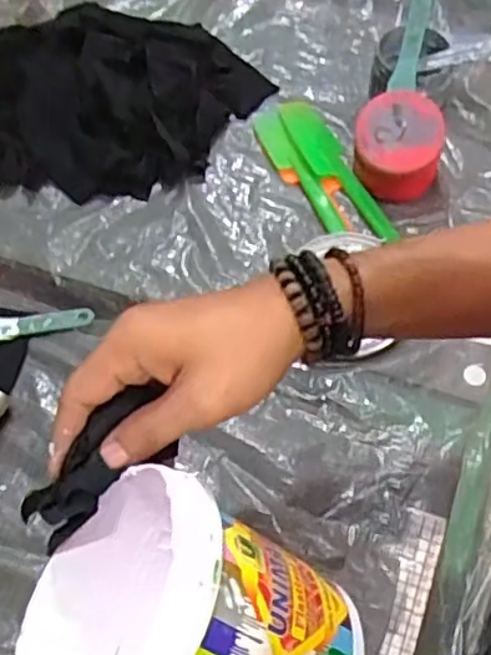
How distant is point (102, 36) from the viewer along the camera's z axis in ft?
2.790

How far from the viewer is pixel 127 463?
1.154ft

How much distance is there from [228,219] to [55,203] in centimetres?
19.8

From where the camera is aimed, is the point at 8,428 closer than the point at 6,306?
Yes

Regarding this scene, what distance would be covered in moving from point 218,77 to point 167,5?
0.188 metres

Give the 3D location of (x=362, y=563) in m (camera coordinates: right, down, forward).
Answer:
(0.096, 0.195, 0.564)

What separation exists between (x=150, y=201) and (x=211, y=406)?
491 mm

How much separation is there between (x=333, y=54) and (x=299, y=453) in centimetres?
55.6

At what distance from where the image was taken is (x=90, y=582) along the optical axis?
368 millimetres

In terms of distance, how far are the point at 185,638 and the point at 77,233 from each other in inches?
22.68

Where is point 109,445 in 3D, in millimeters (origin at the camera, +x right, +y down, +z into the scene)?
(-69, 60, 353)

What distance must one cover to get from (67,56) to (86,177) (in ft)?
0.496

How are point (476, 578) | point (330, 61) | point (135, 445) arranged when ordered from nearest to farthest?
point (135, 445), point (476, 578), point (330, 61)

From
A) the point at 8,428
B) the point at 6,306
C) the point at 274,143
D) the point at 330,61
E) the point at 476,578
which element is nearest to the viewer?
the point at 476,578

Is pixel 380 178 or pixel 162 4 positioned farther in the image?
pixel 162 4

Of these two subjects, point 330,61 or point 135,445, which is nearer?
point 135,445

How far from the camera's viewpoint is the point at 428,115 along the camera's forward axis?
0.739 m

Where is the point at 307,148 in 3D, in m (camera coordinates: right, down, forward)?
(0.071, -0.203, 0.808)

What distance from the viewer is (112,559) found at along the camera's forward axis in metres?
0.374

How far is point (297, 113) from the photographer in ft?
2.787

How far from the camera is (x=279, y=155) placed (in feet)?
2.656

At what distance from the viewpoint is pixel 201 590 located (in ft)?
0.897

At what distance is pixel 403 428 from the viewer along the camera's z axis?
625 mm
